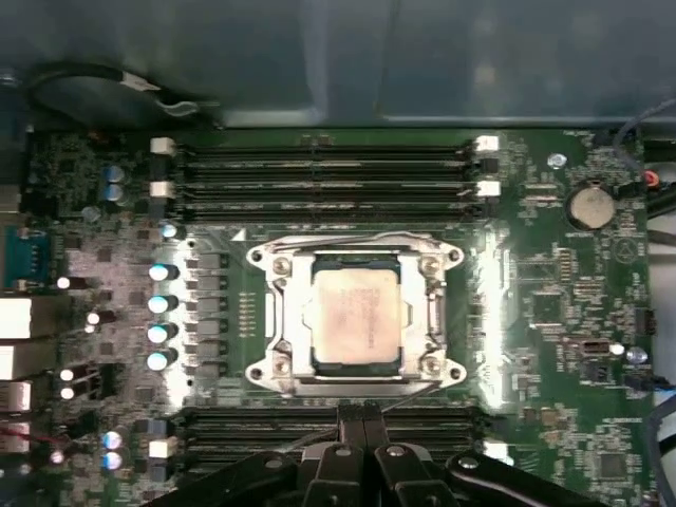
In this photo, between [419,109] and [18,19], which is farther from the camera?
[419,109]

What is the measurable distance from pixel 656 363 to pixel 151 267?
0.26m

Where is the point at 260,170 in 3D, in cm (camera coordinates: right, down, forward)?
(-3.6, -4.2, 20.2)

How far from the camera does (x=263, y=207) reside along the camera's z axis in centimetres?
20.2

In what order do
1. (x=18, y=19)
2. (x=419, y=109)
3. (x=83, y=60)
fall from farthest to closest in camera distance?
(x=419, y=109), (x=83, y=60), (x=18, y=19)

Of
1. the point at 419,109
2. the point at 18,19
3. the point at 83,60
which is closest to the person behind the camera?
the point at 18,19

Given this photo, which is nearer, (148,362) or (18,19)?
(18,19)

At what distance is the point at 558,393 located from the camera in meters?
0.20

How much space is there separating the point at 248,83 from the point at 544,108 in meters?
0.13

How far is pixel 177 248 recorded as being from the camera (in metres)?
0.20

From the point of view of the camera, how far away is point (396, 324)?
0.630 feet

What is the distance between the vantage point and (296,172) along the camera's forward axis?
0.660 ft

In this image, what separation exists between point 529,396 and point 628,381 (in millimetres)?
48

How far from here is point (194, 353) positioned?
0.20 metres

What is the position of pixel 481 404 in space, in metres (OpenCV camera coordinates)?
(0.069, 0.069, 0.198)

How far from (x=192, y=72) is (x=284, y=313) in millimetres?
107

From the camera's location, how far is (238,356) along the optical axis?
199 mm

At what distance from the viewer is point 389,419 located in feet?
0.63

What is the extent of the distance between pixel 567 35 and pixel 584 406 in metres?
0.16

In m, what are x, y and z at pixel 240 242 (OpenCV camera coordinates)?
(-0.046, -0.007, 0.202)

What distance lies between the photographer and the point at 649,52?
14.2 cm

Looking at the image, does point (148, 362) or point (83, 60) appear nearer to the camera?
point (83, 60)

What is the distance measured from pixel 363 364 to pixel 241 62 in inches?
5.40
